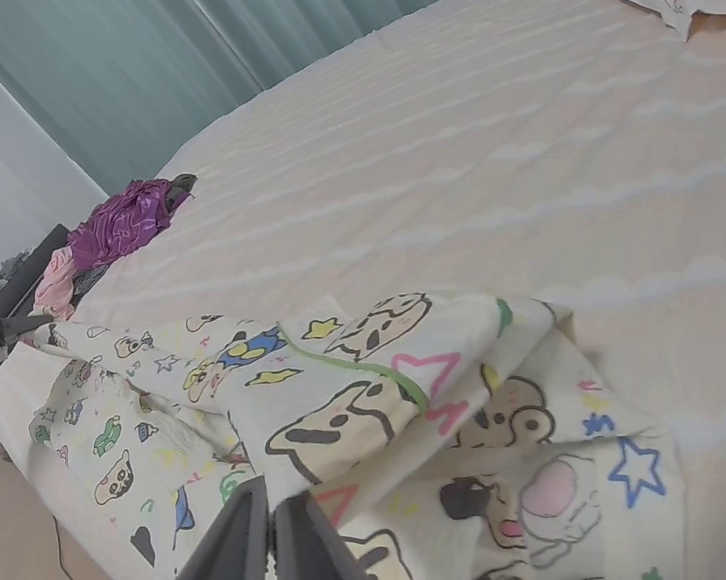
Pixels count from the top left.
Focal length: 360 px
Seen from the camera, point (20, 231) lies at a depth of 1.77 m.
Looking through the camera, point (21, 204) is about 1.75 m away.
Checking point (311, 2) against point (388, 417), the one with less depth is point (388, 417).
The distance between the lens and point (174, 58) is 1.43 m.
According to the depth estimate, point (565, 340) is 0.15 m from the camera.
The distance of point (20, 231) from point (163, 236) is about 2.31 m.
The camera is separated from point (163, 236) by 0.63 m.
